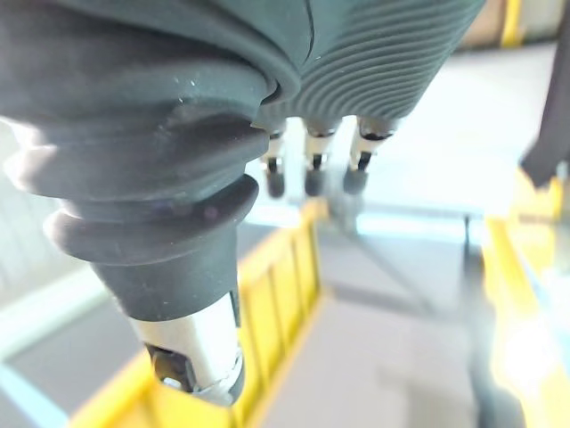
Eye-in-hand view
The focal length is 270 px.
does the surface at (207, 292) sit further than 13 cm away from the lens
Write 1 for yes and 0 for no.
0

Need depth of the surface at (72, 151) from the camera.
4.3 cm

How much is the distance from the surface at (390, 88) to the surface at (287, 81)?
7.1 cm

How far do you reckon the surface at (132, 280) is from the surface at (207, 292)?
1.9 cm

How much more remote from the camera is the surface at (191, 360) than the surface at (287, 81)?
2.0 cm

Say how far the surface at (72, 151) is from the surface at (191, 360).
6.9 cm

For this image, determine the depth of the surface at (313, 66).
8.0 cm

